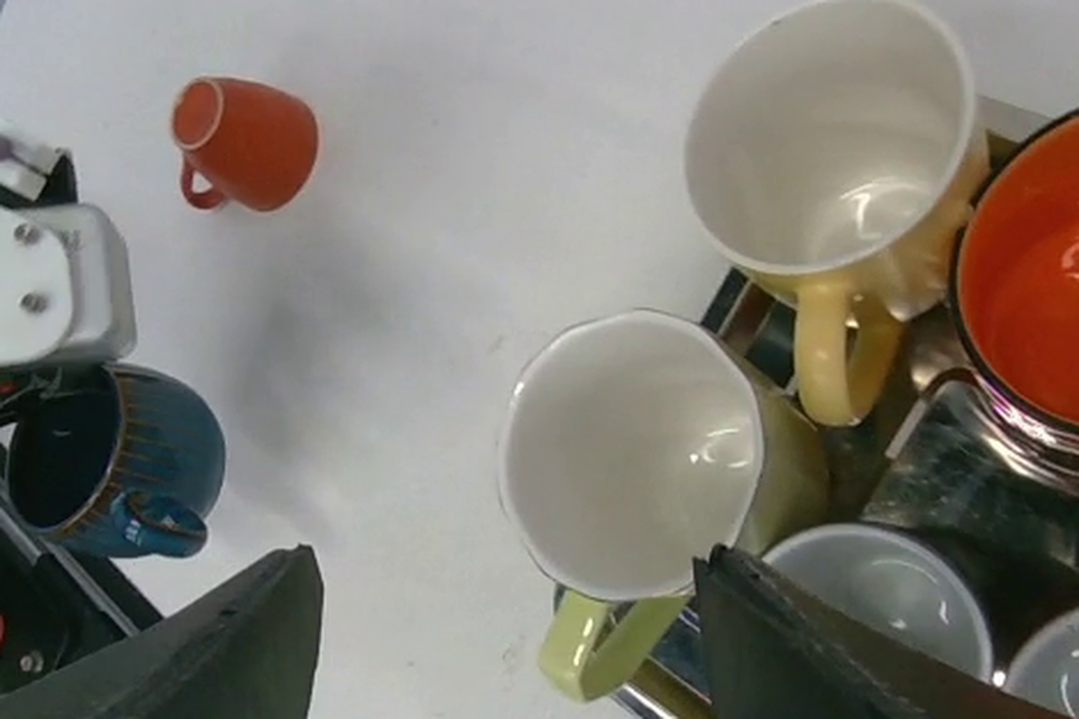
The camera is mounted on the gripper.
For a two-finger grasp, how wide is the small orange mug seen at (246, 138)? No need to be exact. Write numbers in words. three inches
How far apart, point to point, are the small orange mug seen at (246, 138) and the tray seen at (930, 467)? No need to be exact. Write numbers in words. fourteen inches
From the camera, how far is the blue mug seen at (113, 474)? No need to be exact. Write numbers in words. fourteen inches
